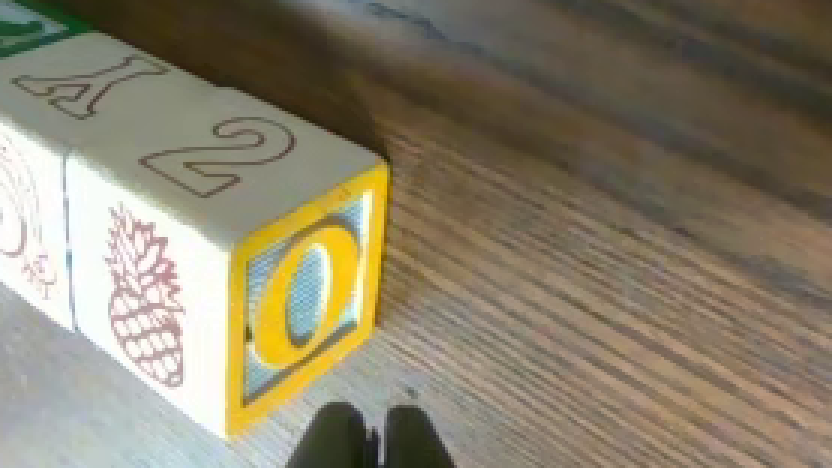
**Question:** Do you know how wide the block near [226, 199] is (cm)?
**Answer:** ~4.1 centimeters

